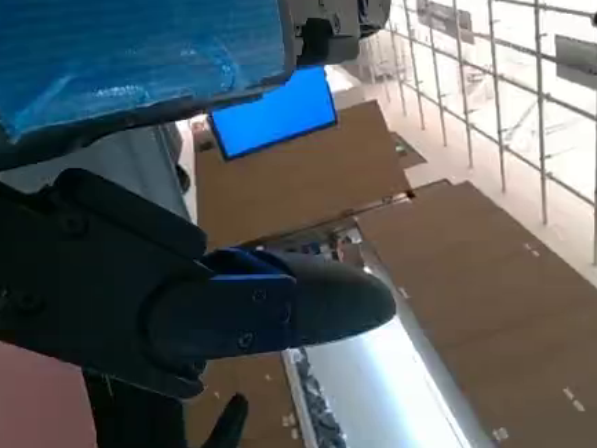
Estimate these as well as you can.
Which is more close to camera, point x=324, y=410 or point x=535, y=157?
Point x=324, y=410 is in front.

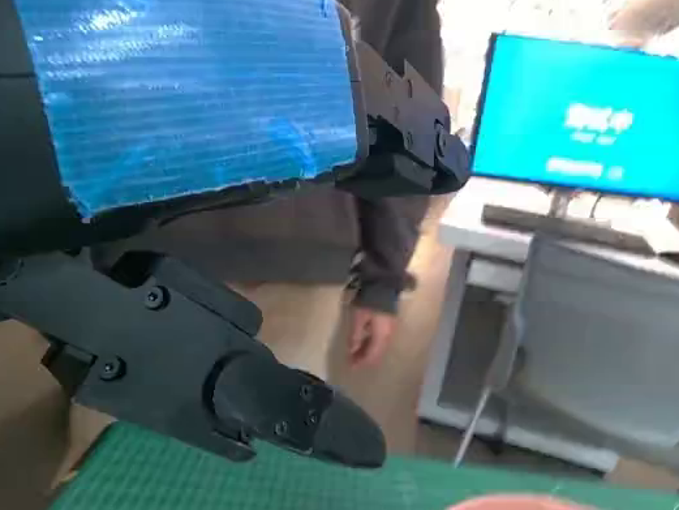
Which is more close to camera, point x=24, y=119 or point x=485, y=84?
Point x=24, y=119 is in front.

